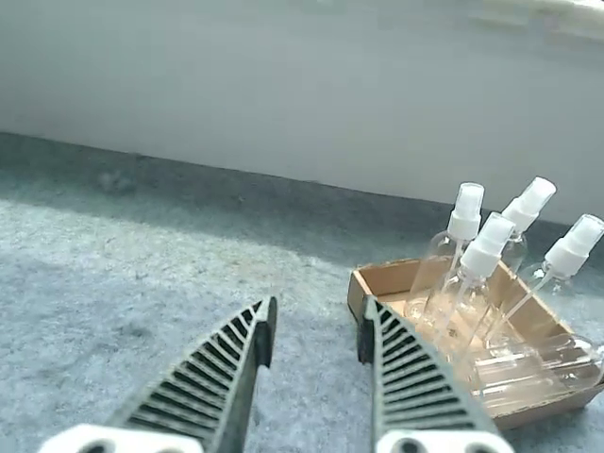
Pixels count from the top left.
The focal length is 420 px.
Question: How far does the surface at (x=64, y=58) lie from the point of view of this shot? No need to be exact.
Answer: 52 centimetres

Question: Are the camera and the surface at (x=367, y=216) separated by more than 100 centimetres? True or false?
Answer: False

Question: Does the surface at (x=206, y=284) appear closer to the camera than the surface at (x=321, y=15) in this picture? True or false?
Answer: True

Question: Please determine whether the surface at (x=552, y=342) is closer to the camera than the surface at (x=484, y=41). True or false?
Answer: True

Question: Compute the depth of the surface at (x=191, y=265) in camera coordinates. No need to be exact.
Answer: 42 centimetres

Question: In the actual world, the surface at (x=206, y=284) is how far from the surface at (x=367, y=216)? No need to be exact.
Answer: 22 centimetres

